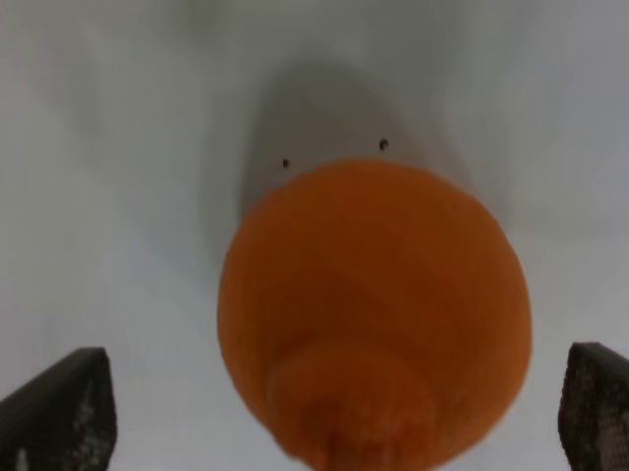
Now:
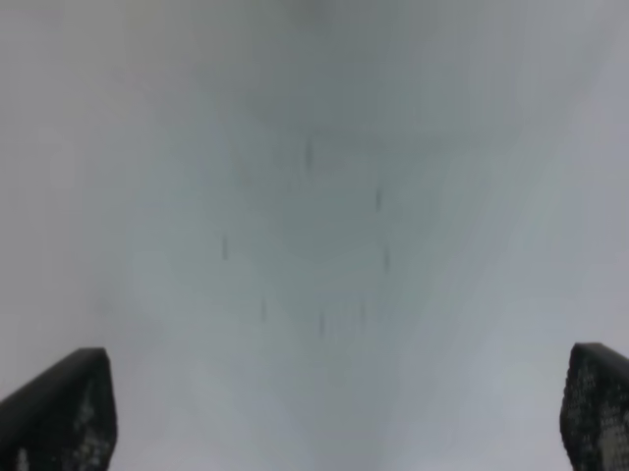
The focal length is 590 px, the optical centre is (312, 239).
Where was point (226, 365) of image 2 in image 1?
[208, 399]
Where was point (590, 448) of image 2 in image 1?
on the gripper
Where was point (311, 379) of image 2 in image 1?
hidden
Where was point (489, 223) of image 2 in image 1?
[613, 259]
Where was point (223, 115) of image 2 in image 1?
[248, 49]
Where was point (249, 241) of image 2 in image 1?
hidden
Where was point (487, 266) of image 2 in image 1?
[596, 318]
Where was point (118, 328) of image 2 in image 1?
[62, 332]
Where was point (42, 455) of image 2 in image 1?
on the gripper
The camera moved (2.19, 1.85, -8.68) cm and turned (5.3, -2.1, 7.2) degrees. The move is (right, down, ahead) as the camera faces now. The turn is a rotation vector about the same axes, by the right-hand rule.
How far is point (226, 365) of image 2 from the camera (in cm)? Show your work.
Same point in image 1: (208, 399)
Lens distortion: small
With the camera's turn undone = (208, 399) rotated by (-5.3, 2.1, -7.2) degrees = (252, 469)
Disparity in y = 469 - 365 = 104 px
Pixels from centre = 469 - 239 = 230 px
Depth = (focal length × move down - pixels from centre × move ahead) / disparity = (590 × 1.85 - 230 × (-8.68)) / 104 = (1091.5 - (-1996.4)) / 104 = 3087.9 / 104 = 29.7 cm
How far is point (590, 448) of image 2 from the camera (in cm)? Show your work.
Same point in image 1: it moves with the camera, so can't triangulate
Estimated depth ≈ 11.1 cm
